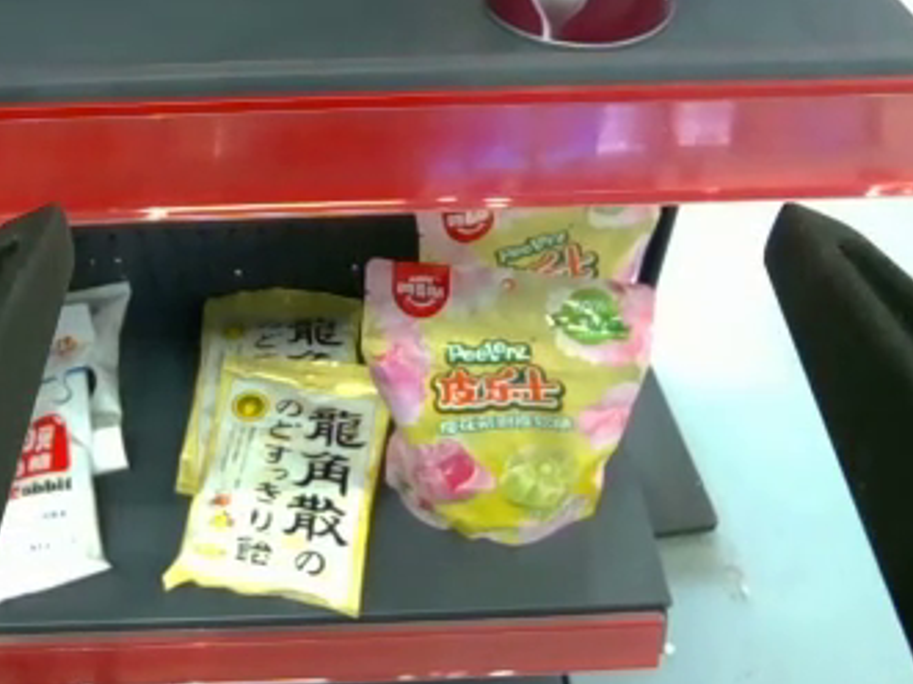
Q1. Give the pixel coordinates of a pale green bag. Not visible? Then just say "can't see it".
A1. <528, 390>

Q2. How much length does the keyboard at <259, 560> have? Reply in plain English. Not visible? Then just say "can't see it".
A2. can't see it

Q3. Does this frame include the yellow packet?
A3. yes

